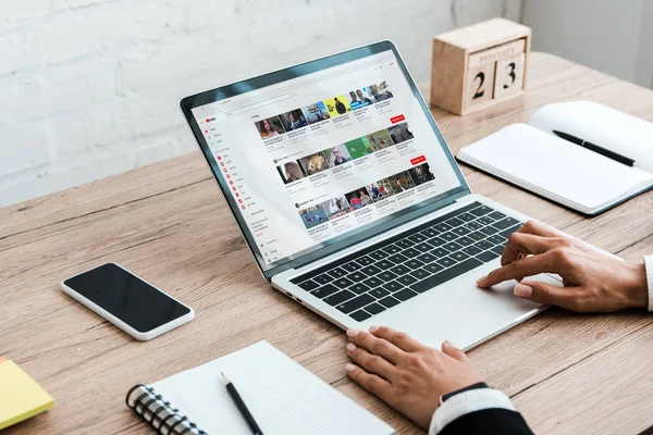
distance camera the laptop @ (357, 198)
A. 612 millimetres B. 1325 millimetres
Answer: B.
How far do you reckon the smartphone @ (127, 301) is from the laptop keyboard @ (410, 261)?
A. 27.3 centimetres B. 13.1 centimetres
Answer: A.
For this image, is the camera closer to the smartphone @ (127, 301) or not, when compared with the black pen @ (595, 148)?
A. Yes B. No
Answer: A.
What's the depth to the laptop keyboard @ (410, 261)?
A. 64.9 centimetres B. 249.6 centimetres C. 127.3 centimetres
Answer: C.
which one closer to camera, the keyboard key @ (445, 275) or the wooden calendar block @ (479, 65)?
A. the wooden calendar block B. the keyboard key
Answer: B.
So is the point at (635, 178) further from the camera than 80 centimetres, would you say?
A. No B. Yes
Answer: B.
